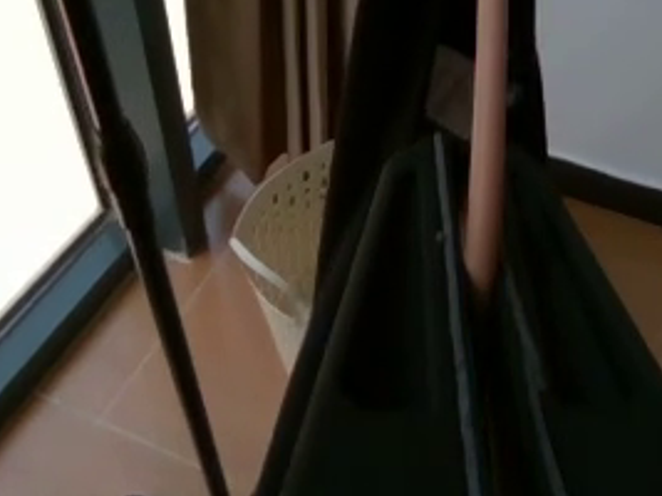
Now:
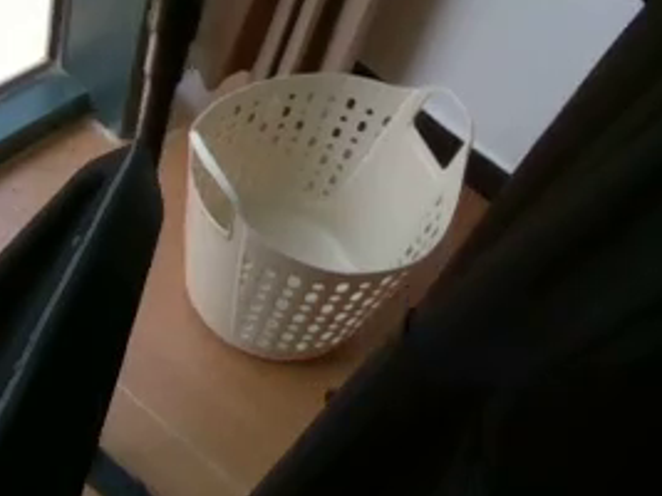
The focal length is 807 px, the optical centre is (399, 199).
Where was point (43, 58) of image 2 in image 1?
[98, 209]
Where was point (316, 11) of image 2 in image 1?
[320, 76]
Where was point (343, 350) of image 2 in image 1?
hidden
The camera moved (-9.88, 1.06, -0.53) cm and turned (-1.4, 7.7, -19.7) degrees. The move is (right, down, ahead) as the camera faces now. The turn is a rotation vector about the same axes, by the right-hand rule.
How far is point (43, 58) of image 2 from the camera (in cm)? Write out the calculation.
Match in image 1: (98, 209)
Lens distortion: small
Corrected for the turn = (98, 209) rotated by (1.4, -7.7, 19.7) degrees = (-12, 62)
Shift in x = -12 - 43 = -55 px
Pixels from centre = -12 - 399 = -411 px
Depth = (focal length * move right - pixels from centre * move ahead) / shift = (807 * (-9.88) - (-411) * (-0.53)) / (-55) = (-7973.16 - 217.83) / (-55) = -8190.99 / (-55) = 148.9 cm
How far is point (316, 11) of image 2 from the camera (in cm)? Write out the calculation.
Match in image 1: (320, 76)
Lens distortion: small
Corrected for the turn = (320, 76) rotated by (1.4, -7.7, 19.7) degrees = (261, 15)
Shift in x = 261 - 316 = -55 px
Pixels from centre = 261 - 399 = -138 px
Depth = (focal length * move right - pixels from centre * move ahead) / shift = (807 * (-9.88) - (-138) * (-0.53)) / (-55) = (-7973.16 - 73.14) / (-55) = -8046.3 / (-55) = 146.3 cm
